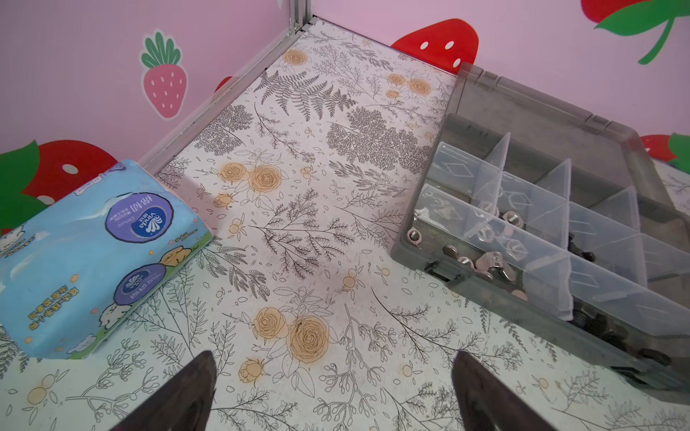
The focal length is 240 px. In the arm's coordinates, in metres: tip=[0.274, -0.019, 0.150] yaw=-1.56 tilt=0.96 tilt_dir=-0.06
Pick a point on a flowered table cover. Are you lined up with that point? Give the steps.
Flowered table cover: pixel (334, 334)
Going straight down, the gripper lands at: (316, 364)
Offset right in the image ≈ 0.017 m
Offset up in the image ≈ 0.024 m
Image right, in the arm's axes = (cos(yaw), sin(yaw)) = (cos(-1.56), sin(-1.56)) = (0.011, -1.000)
Image up, in the arm's axes = (-sin(yaw), cos(yaw)) = (1.000, 0.011)
Move = offset right × image right + offset up × image up = 0.017 × (0.011, -1.000) + 0.024 × (1.000, 0.011) = (0.024, -0.017) m
Goal = tip + move = (0.274, -0.019) + (0.024, -0.017) = (0.298, -0.036) m
Distance to move = √(0.024² + (-0.017)²) = 0.029 m
Lined up (within 0.02 m)? 0.029 ≥ 0.02, so no
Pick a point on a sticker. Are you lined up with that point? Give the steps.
Sticker: pixel (140, 217)
Going straight down, the gripper lands at: (316, 364)
Offset right in the image ≈ -0.150 m
Offset up in the image ≈ 0.101 m
Image right, in the arm's axes = (cos(yaw), sin(yaw)) = (cos(-1.56), sin(-1.56)) = (0.011, -1.000)
Image up, in the arm's axes = (-sin(yaw), cos(yaw)) = (1.000, 0.011)
Move = offset right × image right + offset up × image up = -0.150 × (0.011, -1.000) + 0.101 × (1.000, 0.011) = (0.099, 0.151) m
Goal = tip + move = (0.274, -0.019) + (0.099, 0.151) = (0.373, 0.132) m
Distance to move = √(0.099² + 0.151²) = 0.181 m
Lined up (within 0.02 m)? 0.181 ≥ 0.02, so no
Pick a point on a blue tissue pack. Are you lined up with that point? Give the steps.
Blue tissue pack: pixel (92, 256)
Going straight down, the gripper lands at: (316, 364)
Offset right in the image ≈ -0.171 m
Offset up in the image ≈ 0.067 m
Image right, in the arm's axes = (cos(yaw), sin(yaw)) = (cos(-1.56), sin(-1.56)) = (0.011, -1.000)
Image up, in the arm's axes = (-sin(yaw), cos(yaw)) = (1.000, 0.011)
Move = offset right × image right + offset up × image up = -0.171 × (0.011, -1.000) + 0.067 × (1.000, 0.011) = (0.065, 0.172) m
Goal = tip + move = (0.274, -0.019) + (0.065, 0.172) = (0.339, 0.153) m
Distance to move = √(0.065² + 0.172²) = 0.184 m
Lined up (within 0.02 m)? 0.184 ≥ 0.02, so no
